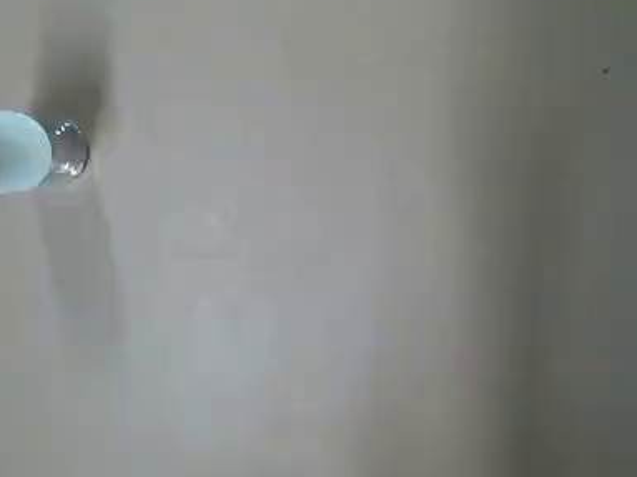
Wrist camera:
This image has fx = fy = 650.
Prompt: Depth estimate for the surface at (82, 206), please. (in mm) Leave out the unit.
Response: 575

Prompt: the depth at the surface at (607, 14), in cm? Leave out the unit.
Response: 52.6

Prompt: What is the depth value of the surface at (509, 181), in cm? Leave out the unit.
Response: 54.8

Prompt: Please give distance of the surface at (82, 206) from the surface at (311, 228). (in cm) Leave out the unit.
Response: 20.4

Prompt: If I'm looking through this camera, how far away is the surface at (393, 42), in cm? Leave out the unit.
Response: 54.0

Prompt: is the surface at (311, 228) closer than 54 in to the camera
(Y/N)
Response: Y

